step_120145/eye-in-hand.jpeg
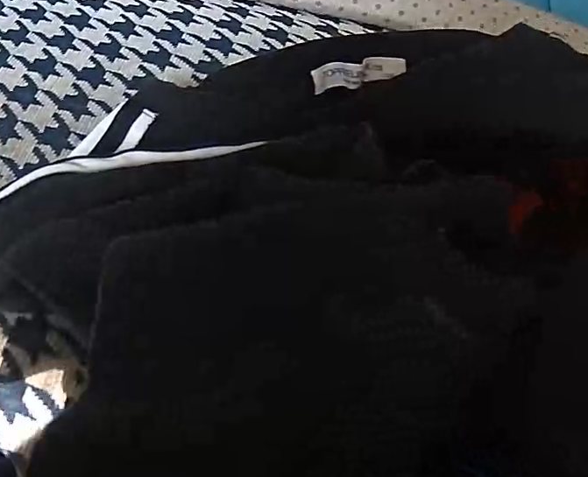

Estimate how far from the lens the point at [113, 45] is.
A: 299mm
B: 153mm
A

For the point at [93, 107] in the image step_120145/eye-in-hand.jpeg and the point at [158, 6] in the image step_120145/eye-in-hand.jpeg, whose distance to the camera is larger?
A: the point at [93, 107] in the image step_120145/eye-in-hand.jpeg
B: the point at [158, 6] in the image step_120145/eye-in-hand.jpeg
B

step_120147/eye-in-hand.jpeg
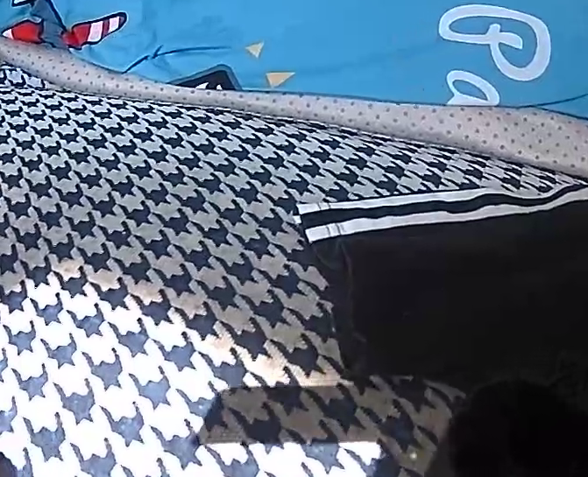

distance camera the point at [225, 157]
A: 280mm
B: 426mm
B

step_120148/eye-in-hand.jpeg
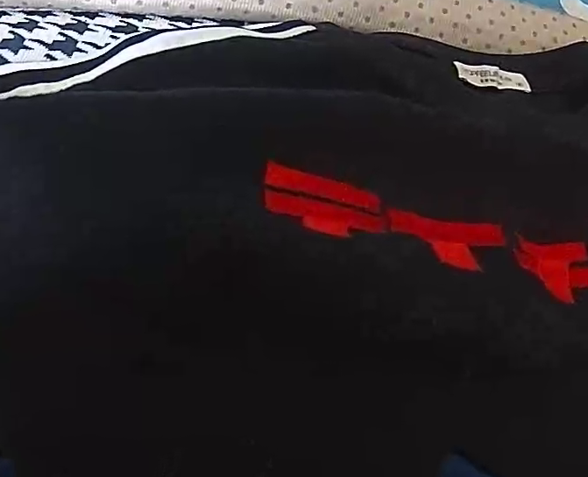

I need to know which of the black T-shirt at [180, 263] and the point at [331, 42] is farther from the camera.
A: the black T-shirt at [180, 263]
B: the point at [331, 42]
B

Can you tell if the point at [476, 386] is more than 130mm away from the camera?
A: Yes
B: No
A

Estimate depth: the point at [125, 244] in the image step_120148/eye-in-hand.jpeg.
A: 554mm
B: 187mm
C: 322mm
B

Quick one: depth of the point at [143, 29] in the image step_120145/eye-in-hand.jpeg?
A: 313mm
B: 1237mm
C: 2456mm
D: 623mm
A

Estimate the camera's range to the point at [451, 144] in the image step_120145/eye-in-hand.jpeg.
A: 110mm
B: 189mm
B

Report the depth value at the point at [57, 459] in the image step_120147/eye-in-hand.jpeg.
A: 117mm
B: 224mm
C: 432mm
B

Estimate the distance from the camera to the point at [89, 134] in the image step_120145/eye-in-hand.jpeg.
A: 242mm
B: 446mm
A

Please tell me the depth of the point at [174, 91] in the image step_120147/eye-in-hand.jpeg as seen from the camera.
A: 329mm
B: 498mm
B

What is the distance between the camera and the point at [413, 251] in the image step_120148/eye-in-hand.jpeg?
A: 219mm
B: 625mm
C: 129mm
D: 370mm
A

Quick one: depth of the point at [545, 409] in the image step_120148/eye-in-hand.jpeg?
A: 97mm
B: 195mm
B

